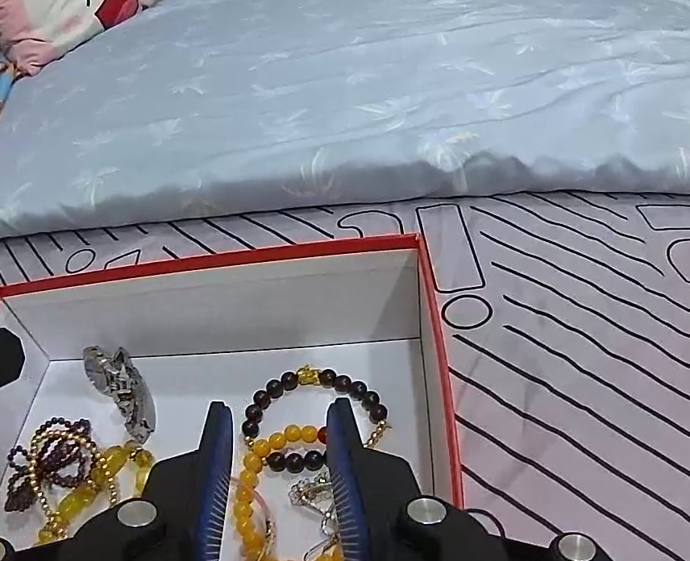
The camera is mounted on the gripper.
Check which of the surface at (x=672, y=360) and the surface at (x=616, y=259) is farther from the camera.
surface at (x=616, y=259)
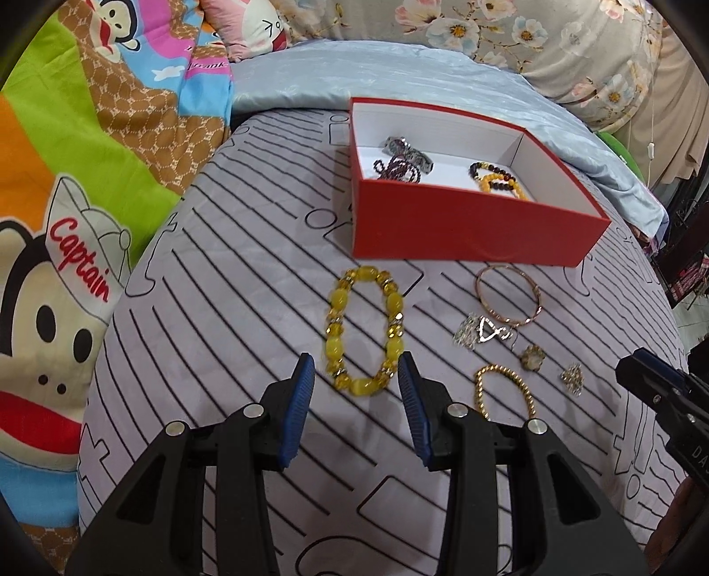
Check which of the surface at (x=235, y=470) and the surface at (x=204, y=497) is farther from the camera.
surface at (x=204, y=497)
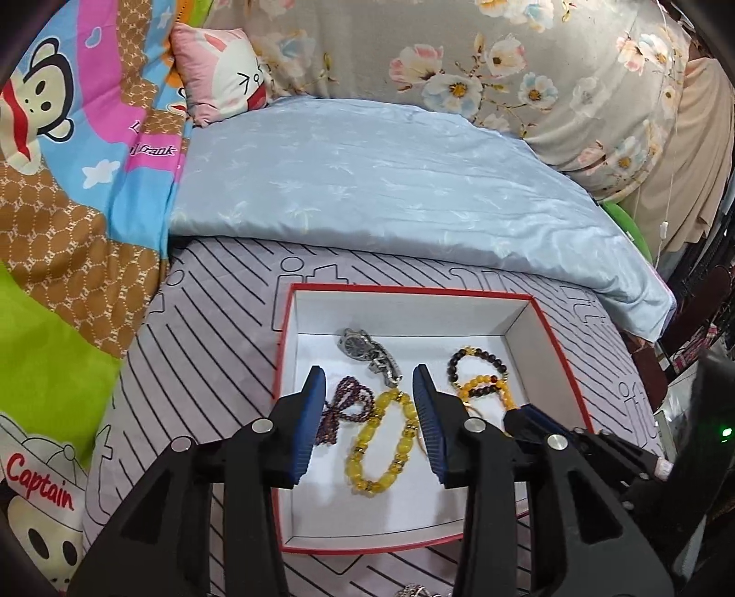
Check which of the surface at (x=242, y=455) and the surface at (x=585, y=210) is farther from the camera.
surface at (x=585, y=210)
